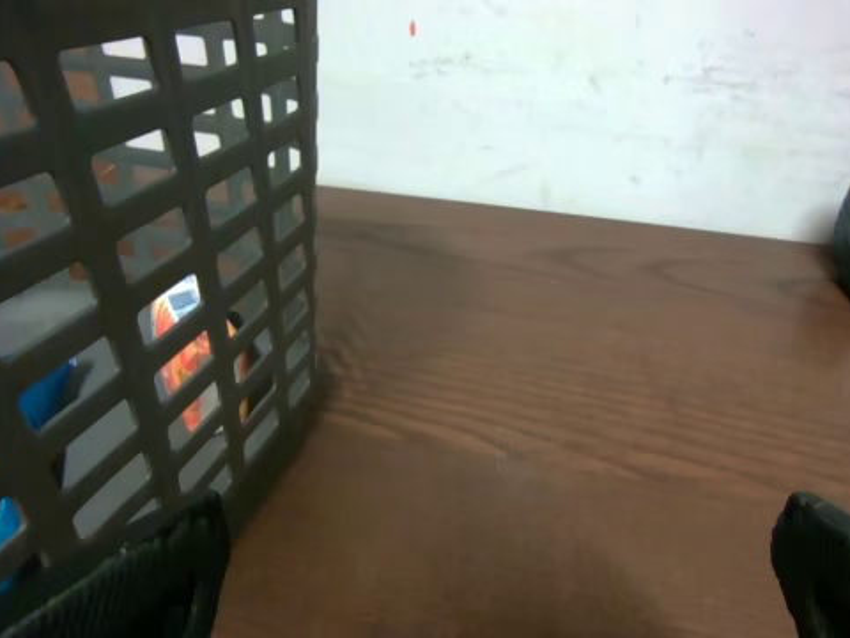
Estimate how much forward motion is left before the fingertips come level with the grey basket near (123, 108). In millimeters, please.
Around 79 millimeters to go.
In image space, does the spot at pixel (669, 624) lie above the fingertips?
No.
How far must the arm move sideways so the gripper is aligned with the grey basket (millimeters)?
My estimate is 92 millimeters to the left.
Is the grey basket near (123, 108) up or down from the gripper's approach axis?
Move up.
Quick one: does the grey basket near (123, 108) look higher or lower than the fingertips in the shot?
The grey basket near (123, 108) is higher in the shot.
